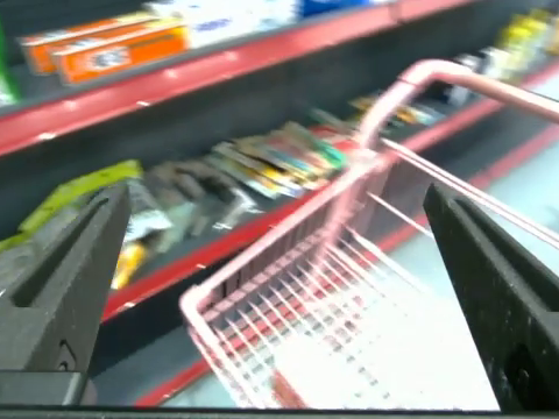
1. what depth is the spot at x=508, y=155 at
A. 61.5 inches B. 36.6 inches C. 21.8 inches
A. 61.5 inches
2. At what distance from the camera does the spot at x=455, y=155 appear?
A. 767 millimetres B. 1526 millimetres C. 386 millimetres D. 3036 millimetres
B. 1526 millimetres
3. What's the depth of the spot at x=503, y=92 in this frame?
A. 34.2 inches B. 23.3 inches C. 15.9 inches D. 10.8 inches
B. 23.3 inches
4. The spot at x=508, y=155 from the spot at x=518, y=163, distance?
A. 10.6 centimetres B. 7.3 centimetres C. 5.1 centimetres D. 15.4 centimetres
D. 15.4 centimetres
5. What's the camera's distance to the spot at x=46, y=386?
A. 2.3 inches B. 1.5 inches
A. 2.3 inches
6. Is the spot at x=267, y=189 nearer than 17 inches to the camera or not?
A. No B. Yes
A. No
